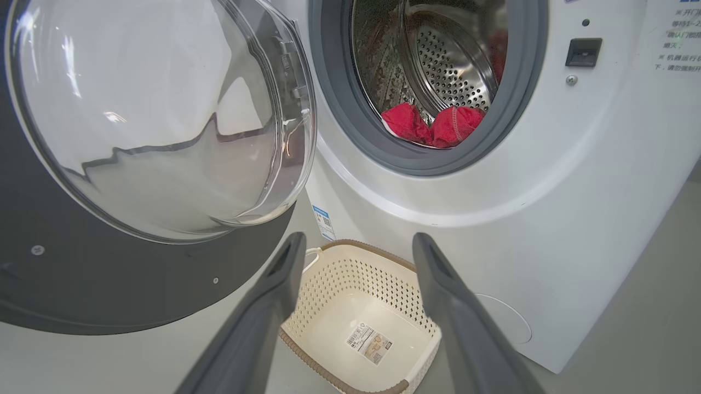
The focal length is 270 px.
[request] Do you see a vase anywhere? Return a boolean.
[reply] false
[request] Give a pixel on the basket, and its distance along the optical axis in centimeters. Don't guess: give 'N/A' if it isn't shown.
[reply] (328, 329), 52.8 cm
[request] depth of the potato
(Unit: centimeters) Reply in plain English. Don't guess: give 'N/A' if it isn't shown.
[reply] N/A
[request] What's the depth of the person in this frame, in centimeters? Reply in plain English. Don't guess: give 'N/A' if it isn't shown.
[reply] N/A
